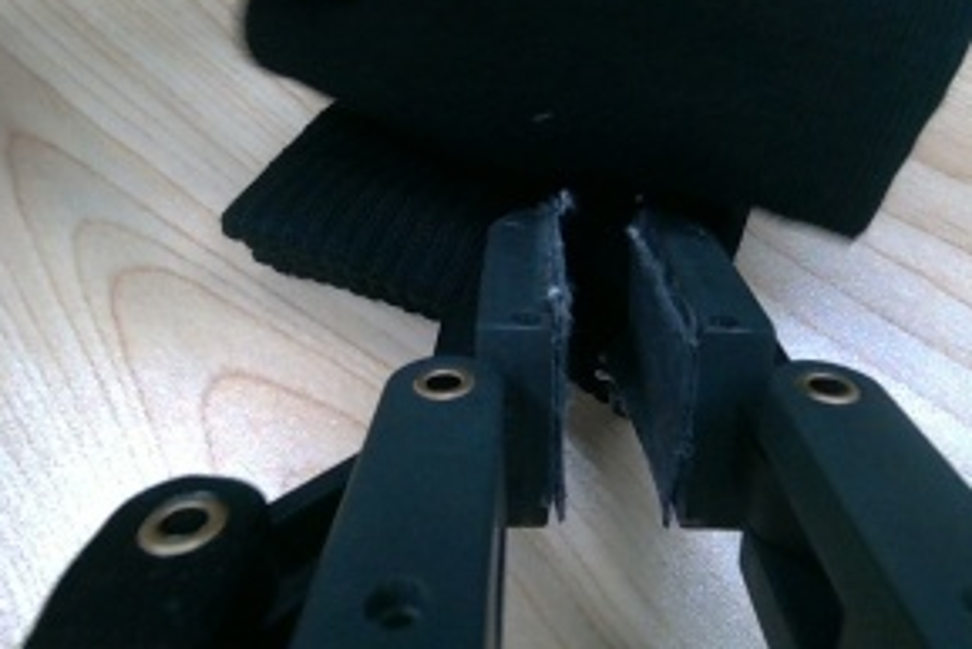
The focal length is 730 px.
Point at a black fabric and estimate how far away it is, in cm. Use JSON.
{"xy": [660, 21], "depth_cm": 8.6}
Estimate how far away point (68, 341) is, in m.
0.12
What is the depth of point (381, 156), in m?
0.11
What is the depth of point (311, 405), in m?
0.11
